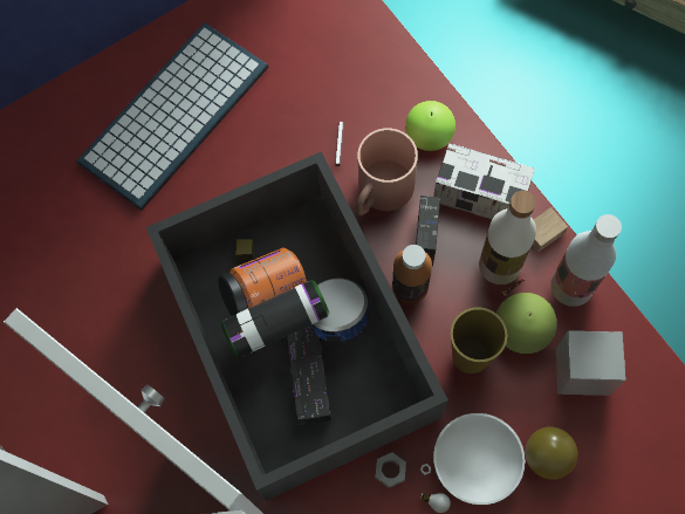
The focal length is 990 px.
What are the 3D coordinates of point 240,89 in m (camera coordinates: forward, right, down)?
(1.510, -0.156, -0.257)

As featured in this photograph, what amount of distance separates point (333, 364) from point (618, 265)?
1.121 m

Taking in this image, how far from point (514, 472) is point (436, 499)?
0.110 meters

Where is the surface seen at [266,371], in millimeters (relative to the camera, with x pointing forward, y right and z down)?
(1371, -106, 159)

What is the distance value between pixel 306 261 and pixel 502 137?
43.61 inches

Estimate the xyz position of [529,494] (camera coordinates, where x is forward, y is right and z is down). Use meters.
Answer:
(1.309, 0.246, 0.312)

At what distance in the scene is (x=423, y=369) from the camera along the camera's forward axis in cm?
124.7

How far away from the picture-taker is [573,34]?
248.8 cm

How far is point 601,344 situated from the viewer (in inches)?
50.32

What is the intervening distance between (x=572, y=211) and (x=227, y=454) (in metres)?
1.265

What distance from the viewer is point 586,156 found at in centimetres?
237.4

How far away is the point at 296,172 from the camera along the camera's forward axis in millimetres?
1348

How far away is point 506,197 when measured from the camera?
1377 millimetres

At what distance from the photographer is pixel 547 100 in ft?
7.964

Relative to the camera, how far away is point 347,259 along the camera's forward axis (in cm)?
142.4

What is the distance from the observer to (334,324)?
1.300 m

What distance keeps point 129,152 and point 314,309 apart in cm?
42.1
